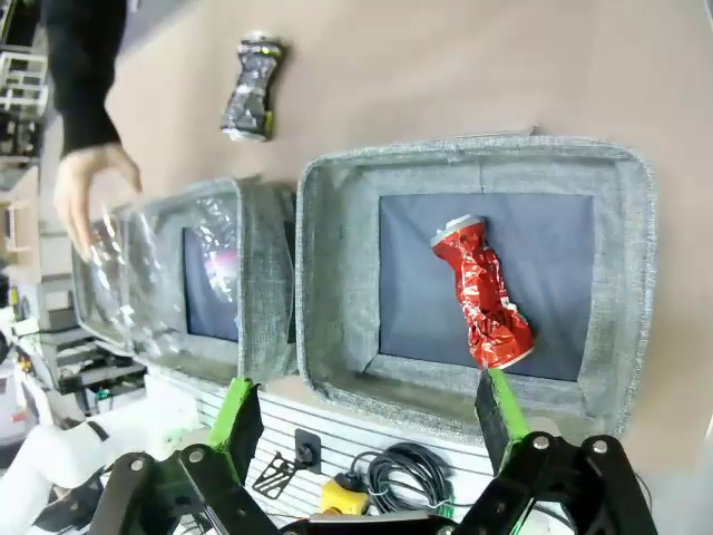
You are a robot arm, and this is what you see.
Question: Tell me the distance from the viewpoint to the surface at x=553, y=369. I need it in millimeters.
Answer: 319

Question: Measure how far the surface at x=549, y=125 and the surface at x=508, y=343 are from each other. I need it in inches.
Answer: 7.4

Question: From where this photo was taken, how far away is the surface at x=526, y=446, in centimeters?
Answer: 9.4

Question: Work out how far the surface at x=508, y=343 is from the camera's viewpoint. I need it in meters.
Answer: 0.303

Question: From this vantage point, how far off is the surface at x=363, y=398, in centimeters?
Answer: 34.8

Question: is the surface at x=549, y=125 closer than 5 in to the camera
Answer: no

